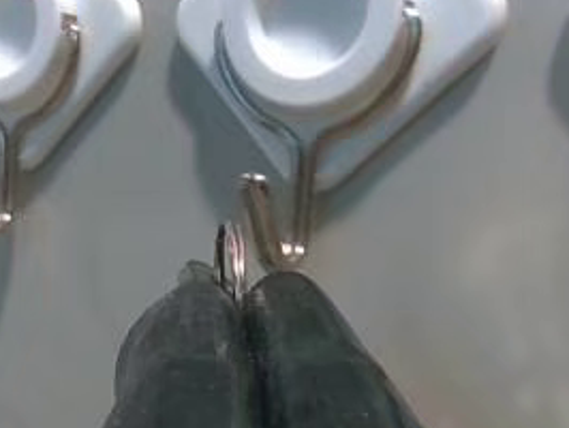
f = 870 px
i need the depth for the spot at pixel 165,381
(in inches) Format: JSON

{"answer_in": 2.8}

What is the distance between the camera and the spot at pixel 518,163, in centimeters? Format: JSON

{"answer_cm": 12.3}

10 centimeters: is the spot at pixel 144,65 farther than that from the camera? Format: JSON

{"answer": true}

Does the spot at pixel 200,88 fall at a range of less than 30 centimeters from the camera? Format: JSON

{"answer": true}

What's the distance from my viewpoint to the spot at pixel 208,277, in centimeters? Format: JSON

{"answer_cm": 10.2}

